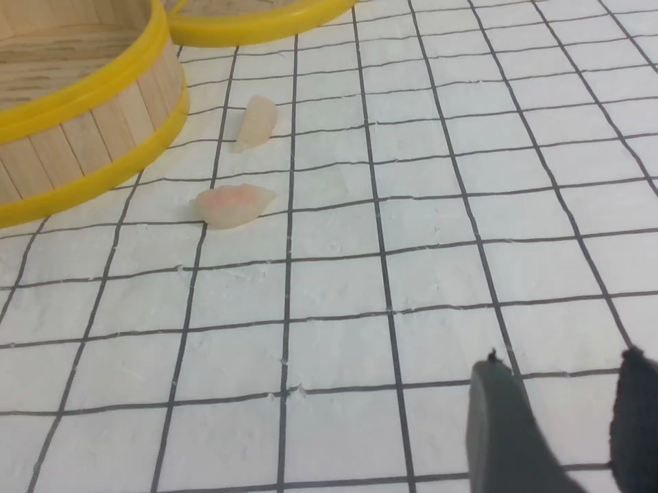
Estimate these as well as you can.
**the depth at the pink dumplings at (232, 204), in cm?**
36.4

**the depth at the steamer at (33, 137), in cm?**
35.1

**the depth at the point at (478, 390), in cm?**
10.0

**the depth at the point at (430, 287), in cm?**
30.5

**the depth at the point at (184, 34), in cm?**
52.7

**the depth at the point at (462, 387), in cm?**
26.1

